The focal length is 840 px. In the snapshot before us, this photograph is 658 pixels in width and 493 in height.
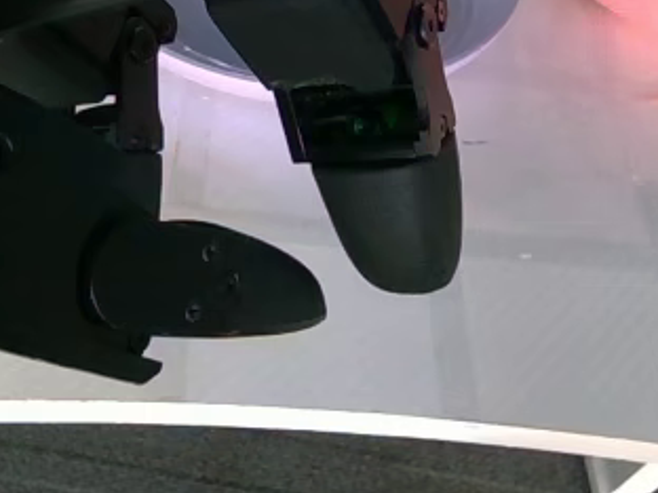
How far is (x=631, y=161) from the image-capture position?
336mm

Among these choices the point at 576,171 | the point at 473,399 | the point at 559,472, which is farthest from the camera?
the point at 559,472

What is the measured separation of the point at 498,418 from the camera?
262mm

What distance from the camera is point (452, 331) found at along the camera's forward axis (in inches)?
10.90

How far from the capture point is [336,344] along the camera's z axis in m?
0.267

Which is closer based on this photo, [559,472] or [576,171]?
[576,171]

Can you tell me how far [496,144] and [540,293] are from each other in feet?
0.220

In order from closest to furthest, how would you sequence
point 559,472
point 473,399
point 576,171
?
point 473,399
point 576,171
point 559,472

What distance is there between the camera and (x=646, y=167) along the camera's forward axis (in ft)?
1.098

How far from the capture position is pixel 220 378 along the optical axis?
10.01 inches

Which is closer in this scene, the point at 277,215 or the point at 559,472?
the point at 277,215

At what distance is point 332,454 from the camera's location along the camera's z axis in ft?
3.114

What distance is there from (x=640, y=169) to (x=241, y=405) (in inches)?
7.39

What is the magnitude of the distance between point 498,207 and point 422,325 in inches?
2.40

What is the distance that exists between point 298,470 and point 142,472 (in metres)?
0.165

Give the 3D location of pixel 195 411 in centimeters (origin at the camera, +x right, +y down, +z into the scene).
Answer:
(-3.9, 4.8, 25.0)

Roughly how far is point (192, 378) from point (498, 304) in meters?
0.105

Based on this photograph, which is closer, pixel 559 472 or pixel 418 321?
pixel 418 321

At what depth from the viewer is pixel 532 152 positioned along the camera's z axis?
1.076 ft

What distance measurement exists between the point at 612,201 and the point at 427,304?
94 mm

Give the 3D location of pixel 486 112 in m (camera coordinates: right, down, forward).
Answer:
(0.064, -0.054, 0.335)

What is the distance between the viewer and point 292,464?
93.6 centimetres

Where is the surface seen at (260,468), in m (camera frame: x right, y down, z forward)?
(-0.074, 0.236, 0.927)
